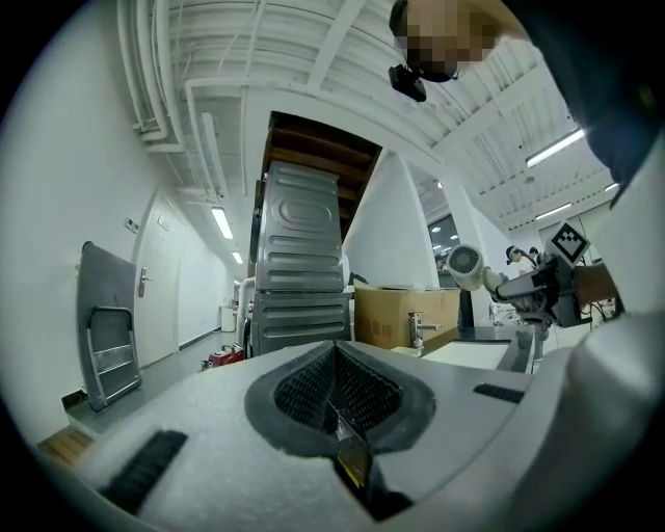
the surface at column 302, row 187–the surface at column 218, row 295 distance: 13 ft
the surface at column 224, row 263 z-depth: 12 ft
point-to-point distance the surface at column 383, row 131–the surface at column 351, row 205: 3 ft
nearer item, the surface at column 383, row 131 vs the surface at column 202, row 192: The surface at column 383, row 131
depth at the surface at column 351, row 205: 7 ft
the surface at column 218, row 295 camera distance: 11 ft
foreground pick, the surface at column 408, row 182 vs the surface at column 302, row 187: The surface at column 302, row 187
